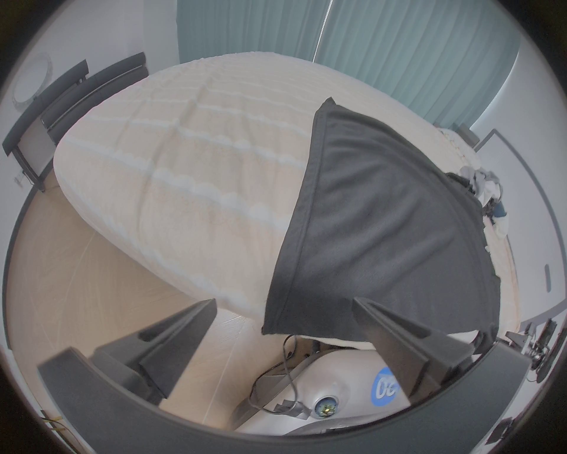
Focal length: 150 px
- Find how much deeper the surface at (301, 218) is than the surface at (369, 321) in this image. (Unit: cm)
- 6.4 cm.
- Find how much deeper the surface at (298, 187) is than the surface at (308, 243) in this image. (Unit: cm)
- 2.8 cm.
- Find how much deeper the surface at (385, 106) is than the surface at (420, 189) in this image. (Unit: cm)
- 26.1 cm.
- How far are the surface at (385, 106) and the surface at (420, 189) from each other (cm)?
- 55.2 cm.
